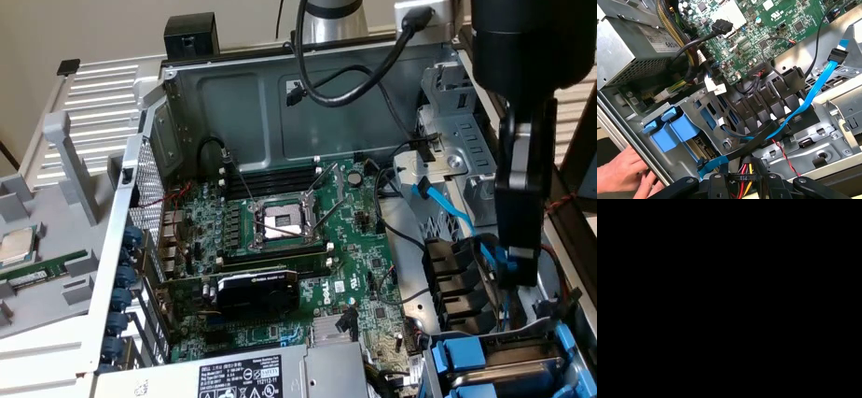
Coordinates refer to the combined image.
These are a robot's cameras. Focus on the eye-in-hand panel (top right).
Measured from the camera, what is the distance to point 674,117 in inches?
7.24

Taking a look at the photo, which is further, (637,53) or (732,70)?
(732,70)

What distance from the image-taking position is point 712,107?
0.24 m

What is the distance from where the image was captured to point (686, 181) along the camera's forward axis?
0.09m

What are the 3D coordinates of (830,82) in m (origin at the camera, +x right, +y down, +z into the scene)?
(0.136, -0.026, 0.217)

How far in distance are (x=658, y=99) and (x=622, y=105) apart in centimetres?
4.7

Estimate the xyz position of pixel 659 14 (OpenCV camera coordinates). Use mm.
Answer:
(-87, -108, 200)

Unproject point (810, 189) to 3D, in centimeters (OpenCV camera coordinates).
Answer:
(4.3, 4.7, 8.6)

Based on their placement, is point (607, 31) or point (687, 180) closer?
point (687, 180)

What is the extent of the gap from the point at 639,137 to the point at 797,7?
28.6 cm

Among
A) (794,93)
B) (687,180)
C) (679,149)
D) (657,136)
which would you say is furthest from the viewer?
(679,149)

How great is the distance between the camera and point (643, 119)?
0.610ft

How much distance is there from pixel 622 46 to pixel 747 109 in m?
0.16

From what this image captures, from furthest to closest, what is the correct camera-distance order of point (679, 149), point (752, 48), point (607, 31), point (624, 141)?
1. point (624, 141)
2. point (752, 48)
3. point (679, 149)
4. point (607, 31)

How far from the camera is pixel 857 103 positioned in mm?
194

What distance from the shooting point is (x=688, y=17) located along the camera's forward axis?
0.906ft

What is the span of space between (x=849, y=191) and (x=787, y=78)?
0.13 metres

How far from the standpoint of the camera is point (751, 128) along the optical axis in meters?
0.23

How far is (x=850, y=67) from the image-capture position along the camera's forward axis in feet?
0.71

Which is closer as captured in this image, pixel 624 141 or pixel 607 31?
pixel 607 31

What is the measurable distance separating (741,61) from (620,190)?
376 millimetres

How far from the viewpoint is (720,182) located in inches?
3.54

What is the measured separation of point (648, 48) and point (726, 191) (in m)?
0.17
